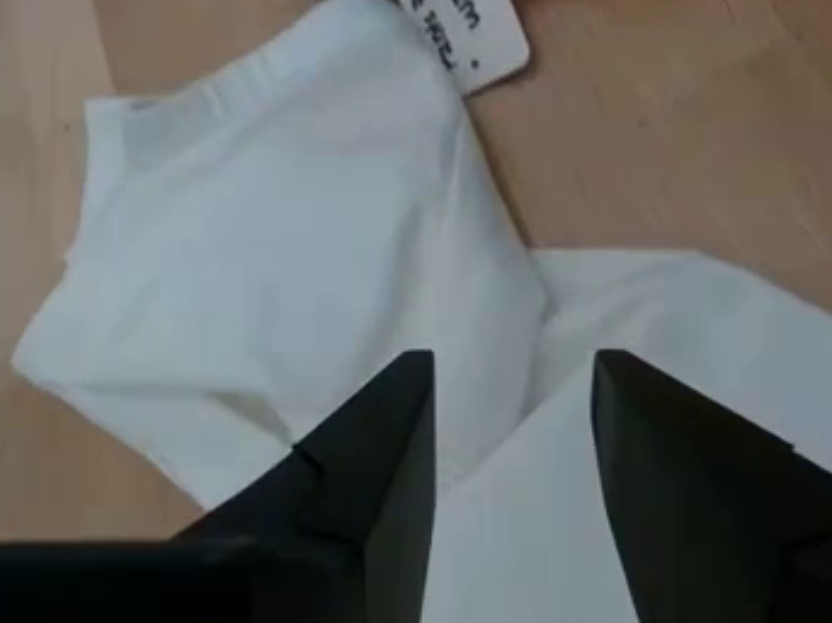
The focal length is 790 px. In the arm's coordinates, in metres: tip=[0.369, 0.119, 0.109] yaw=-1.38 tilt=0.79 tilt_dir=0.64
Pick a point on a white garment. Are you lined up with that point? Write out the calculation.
White garment: pixel (311, 270)
Spot straight below the gripper: (651, 449)
Offset right in the image: about -0.084 m
Offset up in the image: about 0.050 m
Image right, in the arm's axes = (cos(yaw), sin(yaw)) = (cos(-1.38), sin(-1.38)) = (0.190, -0.982)
Image up, in the arm's axes = (-sin(yaw), cos(yaw)) = (0.982, 0.190)
Move = offset right * image right + offset up * image up = -0.084 * (0.190, -0.982) + 0.050 * (0.982, 0.190) = (0.033, 0.092) m
Target = tip + move = (0.369, 0.119) + (0.033, 0.092) = (0.402, 0.211) m
Length of the move = sqrt(0.033^2 + 0.092^2) = 0.098 m
Lined up (within 0.02 m)? 0.098 >= 0.02, so no
